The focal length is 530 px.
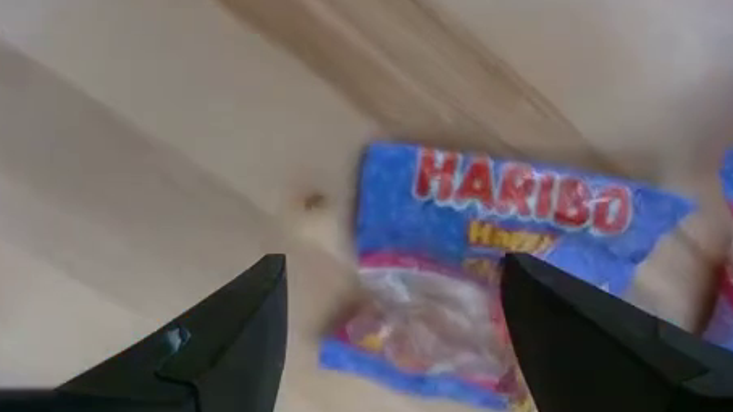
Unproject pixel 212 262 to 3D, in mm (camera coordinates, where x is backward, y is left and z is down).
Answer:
(-128, 38, 14)

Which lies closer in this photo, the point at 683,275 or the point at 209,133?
the point at 209,133

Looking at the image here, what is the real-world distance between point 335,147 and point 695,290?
10.2cm

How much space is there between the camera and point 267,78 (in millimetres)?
106

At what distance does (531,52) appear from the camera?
4.16 inches

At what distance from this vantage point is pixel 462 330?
5.58 inches

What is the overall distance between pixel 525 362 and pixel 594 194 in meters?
0.045

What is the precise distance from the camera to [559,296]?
0.281ft

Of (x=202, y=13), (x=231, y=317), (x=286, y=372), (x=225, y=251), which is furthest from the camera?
(x=286, y=372)

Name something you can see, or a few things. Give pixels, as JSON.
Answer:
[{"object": "blue Haribo packet", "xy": [494, 277]}]

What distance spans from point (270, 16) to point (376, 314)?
0.255ft

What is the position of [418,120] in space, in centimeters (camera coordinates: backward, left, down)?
(-11.2, -1.1, -1.8)

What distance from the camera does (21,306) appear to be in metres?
0.132

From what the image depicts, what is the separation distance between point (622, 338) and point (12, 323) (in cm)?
14.2

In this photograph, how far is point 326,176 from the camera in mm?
118

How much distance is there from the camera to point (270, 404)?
89mm

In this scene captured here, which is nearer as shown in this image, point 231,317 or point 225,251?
point 231,317

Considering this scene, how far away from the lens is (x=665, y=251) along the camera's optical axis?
132 millimetres
